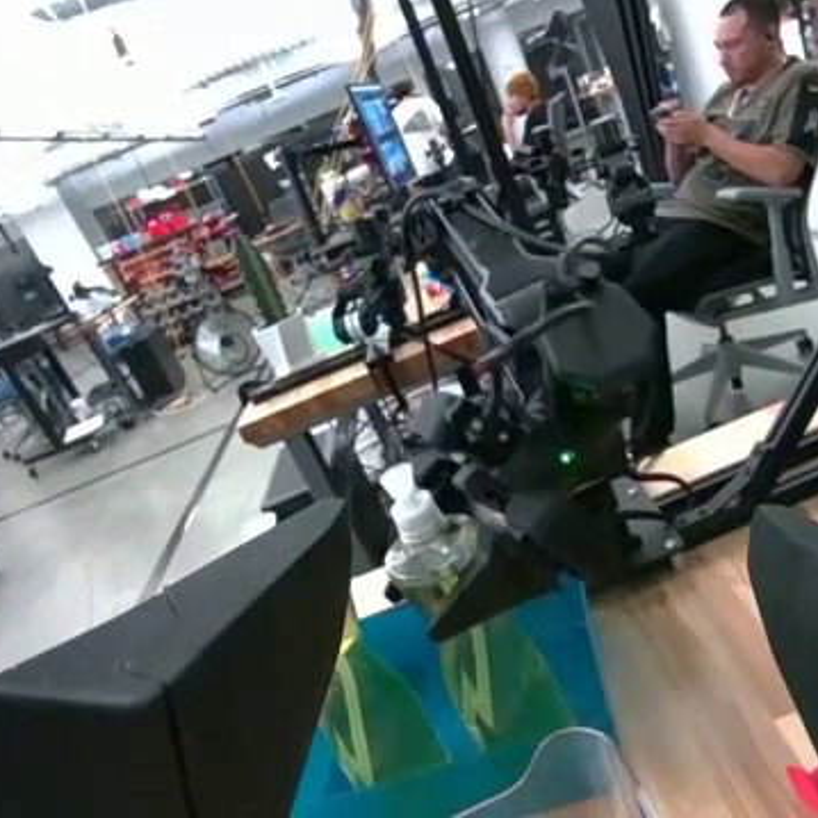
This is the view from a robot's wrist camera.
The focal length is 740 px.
my fingertips and the teal bin at (x=456, y=784): how far apart in cm? Around 44.2 centimeters
How far do the fingertips need to slide left or right to match up with the bottle at (x=502, y=684) in cm? 1.0 centimeters to the left
Please estimate how far the bottle at (x=502, y=684) lies ahead of the gripper tips along its pointing axis. Use cm. Around 29.8 centimeters
